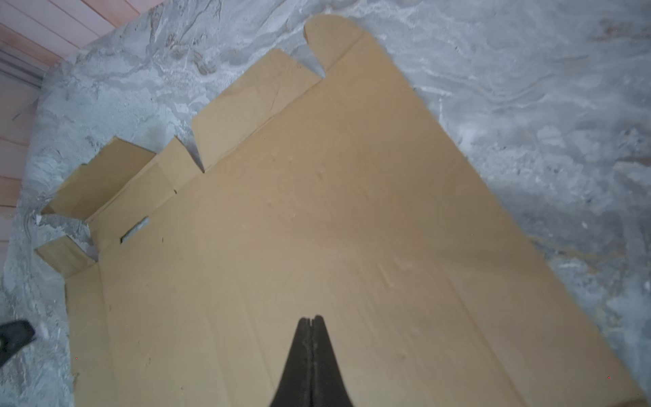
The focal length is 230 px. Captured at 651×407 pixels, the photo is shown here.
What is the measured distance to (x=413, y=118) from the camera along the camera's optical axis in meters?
0.182

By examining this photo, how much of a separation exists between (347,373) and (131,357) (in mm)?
253

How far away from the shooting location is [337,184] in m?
0.198

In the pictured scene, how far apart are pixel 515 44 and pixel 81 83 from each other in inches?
24.31

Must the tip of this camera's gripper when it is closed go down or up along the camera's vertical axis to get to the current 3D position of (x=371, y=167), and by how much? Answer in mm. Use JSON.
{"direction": "up", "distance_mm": 76}

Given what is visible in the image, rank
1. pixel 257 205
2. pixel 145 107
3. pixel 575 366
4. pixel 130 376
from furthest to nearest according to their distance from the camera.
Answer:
pixel 145 107
pixel 130 376
pixel 257 205
pixel 575 366

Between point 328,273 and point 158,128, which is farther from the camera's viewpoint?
point 158,128

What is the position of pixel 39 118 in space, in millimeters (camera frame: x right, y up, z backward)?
(-546, 155, -459)

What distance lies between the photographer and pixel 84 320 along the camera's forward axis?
0.305 metres

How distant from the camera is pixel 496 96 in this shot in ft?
0.533

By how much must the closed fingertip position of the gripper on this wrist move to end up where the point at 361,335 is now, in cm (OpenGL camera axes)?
(4.0, -4.7, -7.8)

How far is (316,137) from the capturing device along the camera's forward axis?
0.212 m

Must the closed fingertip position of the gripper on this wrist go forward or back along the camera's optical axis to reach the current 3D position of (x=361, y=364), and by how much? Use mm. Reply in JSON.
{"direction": "forward", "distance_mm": 75}

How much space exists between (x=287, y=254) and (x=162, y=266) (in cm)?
16.2

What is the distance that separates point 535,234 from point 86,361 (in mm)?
483

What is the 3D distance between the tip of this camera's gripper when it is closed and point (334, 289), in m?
0.095

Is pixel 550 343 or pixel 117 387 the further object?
pixel 117 387

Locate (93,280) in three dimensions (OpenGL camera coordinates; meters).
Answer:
(-0.294, -0.104, -0.310)

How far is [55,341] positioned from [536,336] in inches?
21.51

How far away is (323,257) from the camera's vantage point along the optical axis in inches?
7.58

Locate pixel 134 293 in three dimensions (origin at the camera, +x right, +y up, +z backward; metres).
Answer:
(-0.212, -0.107, -0.275)

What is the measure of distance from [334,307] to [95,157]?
11.66 inches

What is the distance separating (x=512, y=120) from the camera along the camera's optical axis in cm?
15.7

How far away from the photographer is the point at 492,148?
0.159 m

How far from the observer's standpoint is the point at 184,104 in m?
0.291

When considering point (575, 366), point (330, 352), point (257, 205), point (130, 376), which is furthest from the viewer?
point (130, 376)
